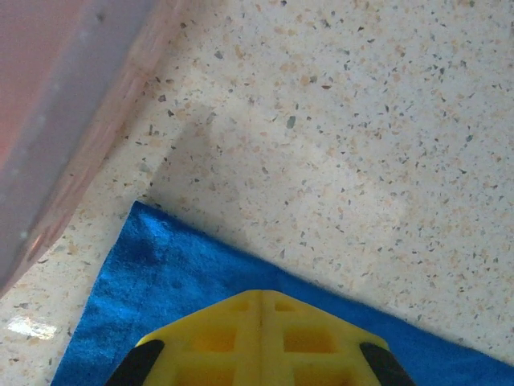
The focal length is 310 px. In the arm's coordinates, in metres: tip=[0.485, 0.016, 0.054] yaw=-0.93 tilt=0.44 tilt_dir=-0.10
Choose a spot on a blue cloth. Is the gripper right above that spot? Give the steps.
Blue cloth: pixel (165, 271)
Spot straight below the gripper: (233, 260)
Gap right in the picture: about -0.028 m
Gap up in the picture: about -0.002 m
Picture right, in the arm's axes = (cos(yaw), sin(yaw)) = (cos(-0.93), sin(-0.93)) = (0.598, -0.802)
Picture up, in the arm's axes = (-sin(yaw), cos(yaw)) = (0.802, 0.598)
Move = gap right * picture right + gap up * picture up = -0.028 * (0.598, -0.802) + (-0.002) * (0.802, 0.598) = (-0.018, 0.021) m
Goal = tip + move = (0.485, 0.016) + (-0.018, 0.021) = (0.467, 0.037) m
Distance to move = sqrt((-0.018)^2 + 0.021^2) = 0.028 m
Lined up (within 0.02 m)? 0.028 >= 0.02, so no
